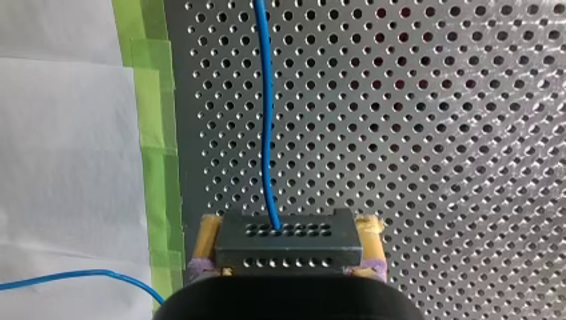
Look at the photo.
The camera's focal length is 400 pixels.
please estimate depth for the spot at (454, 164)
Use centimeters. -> 38.3 cm
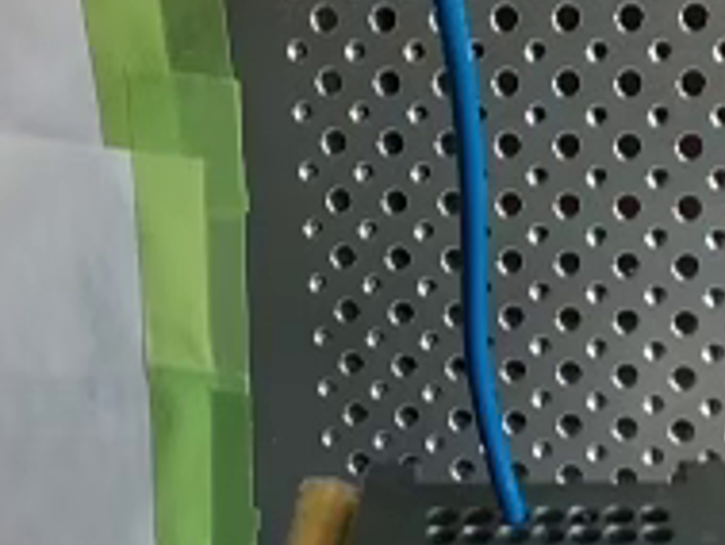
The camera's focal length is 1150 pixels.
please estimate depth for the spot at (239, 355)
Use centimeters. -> 43.6 cm
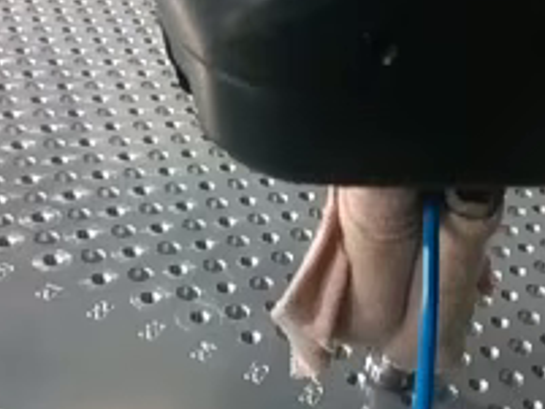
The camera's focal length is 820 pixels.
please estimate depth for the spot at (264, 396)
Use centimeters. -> 26.5 cm
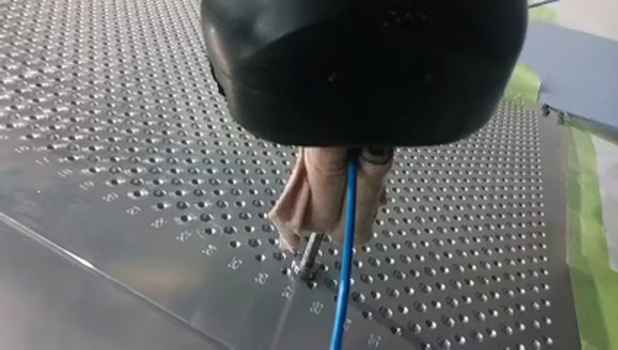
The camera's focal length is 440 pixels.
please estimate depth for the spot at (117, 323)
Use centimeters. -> 23.3 cm
